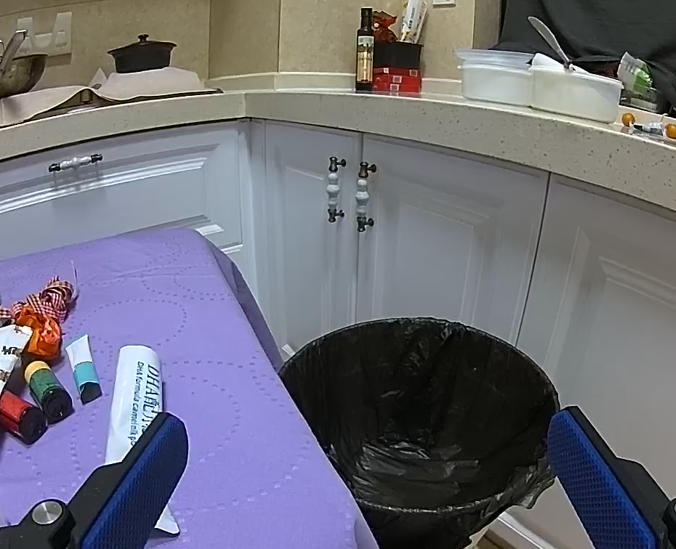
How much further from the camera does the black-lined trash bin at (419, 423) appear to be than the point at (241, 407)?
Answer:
roughly 26.1 centimetres
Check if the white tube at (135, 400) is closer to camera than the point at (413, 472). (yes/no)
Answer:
yes
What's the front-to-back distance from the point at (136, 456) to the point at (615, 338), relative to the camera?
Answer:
roughly 36.1 centimetres
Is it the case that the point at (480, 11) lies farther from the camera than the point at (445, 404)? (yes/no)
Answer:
yes
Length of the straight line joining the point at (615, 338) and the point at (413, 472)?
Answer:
roughly 29.1 centimetres
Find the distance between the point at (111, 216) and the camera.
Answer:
roughly 88.3 centimetres
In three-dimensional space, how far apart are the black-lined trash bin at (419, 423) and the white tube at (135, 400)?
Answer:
roughly 39.5 centimetres
